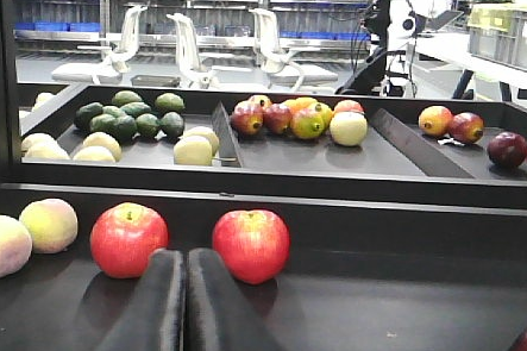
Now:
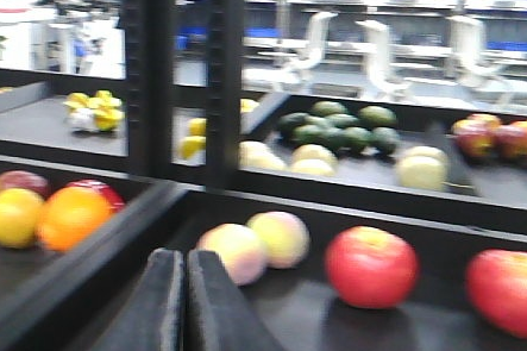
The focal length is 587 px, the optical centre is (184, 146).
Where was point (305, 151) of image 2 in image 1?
[89, 139]
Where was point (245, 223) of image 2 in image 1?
[18, 213]
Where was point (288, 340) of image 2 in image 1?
[47, 318]
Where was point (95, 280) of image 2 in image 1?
out of view
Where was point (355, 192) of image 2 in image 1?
[129, 173]
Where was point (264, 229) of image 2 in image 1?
[32, 216]
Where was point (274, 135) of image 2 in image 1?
[72, 126]
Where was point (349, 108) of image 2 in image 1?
[143, 97]
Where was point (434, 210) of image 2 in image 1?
[197, 182]
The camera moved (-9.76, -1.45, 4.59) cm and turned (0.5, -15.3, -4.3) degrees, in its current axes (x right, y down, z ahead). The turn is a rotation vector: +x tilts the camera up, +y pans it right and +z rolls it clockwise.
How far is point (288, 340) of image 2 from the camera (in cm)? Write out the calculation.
Match in image 1: (47, 318)
Lens distortion: small
With the camera's turn undone = (47, 318) rotated by (-0.5, 15.3, 4.3) degrees = (194, 314)
Shift in x = 194 - 288 = -94 px
Pixels from centre = 194 - 184 = 10 px
Depth = (focal length * move right - pixels from centre * move ahead) / shift = (587 * (-9.76) - 10 * 4.59) / (-94) = (-5729.12 - 45.9) / (-94) = -5775.02 / (-94) = 61.4 cm
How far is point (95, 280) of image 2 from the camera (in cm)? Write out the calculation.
Match in image 1: out of view, so can't triangulate
Depth by eye: about 62.3 cm
